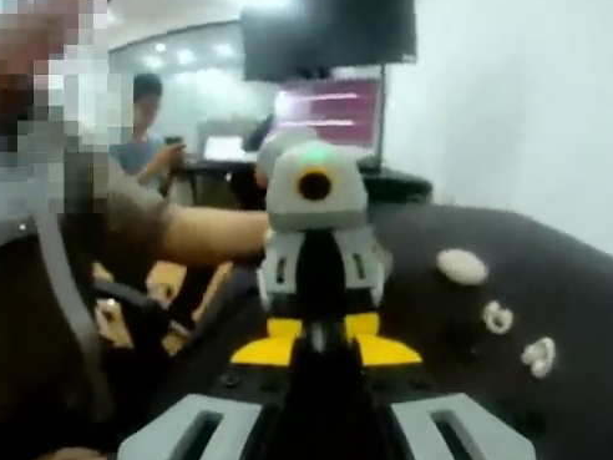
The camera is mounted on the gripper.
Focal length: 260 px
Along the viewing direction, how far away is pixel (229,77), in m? 2.329 m or so.
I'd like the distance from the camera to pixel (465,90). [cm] About 84.7 cm.
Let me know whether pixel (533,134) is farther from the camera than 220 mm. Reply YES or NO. YES
